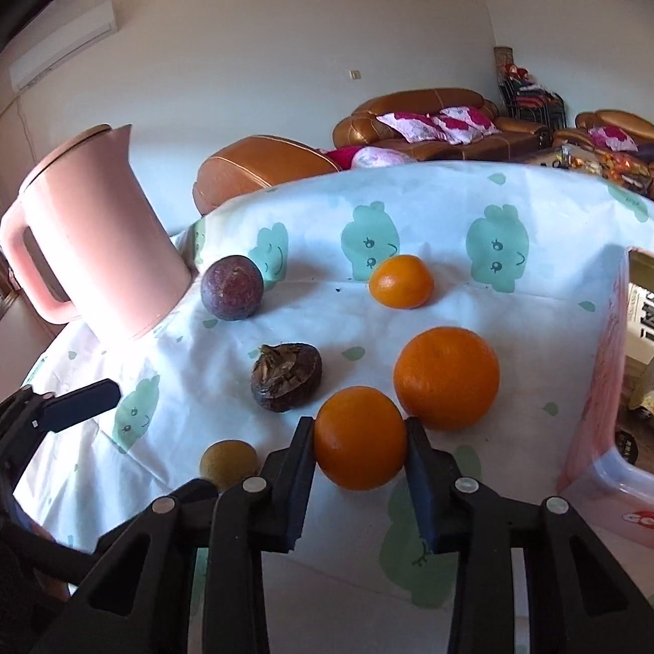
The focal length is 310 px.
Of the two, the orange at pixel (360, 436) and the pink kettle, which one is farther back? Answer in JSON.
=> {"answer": "pink kettle"}
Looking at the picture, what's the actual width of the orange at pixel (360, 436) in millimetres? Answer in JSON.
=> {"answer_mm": 32}
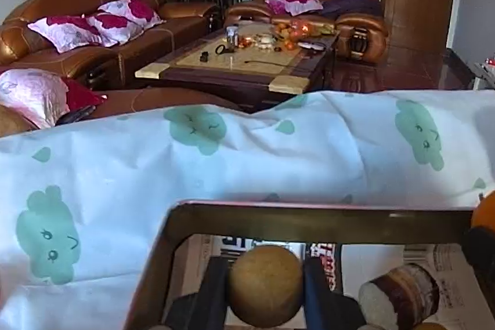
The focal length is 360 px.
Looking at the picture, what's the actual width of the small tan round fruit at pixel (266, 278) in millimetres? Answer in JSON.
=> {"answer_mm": 23}
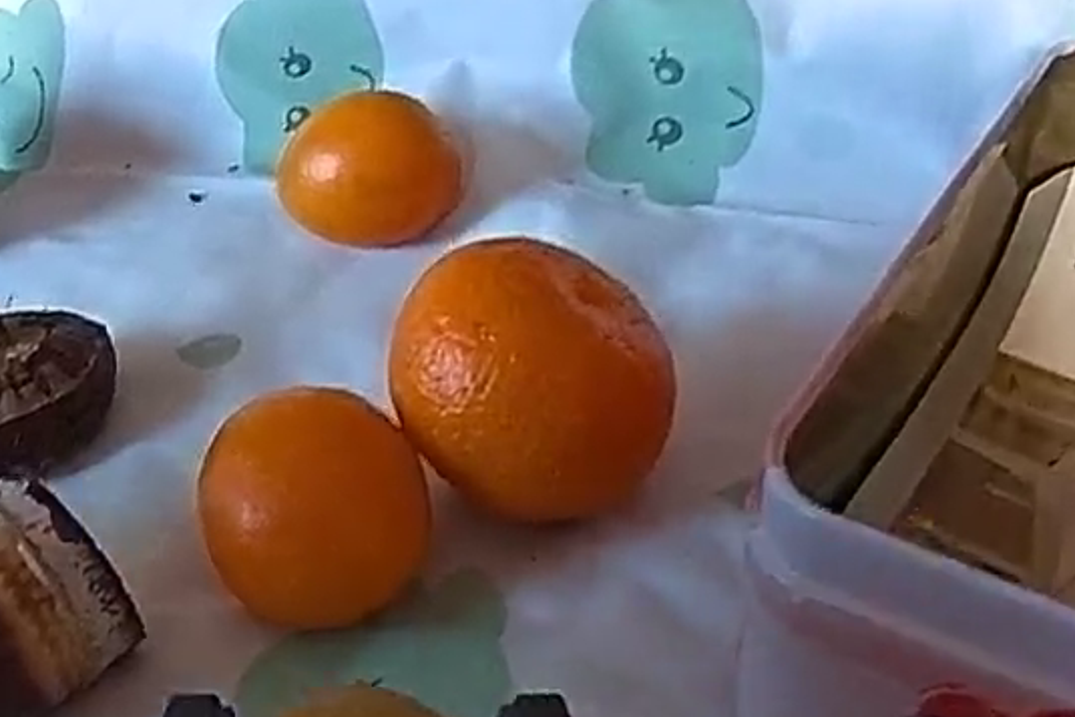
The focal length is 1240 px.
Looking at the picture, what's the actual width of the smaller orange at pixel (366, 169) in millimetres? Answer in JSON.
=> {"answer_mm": 42}
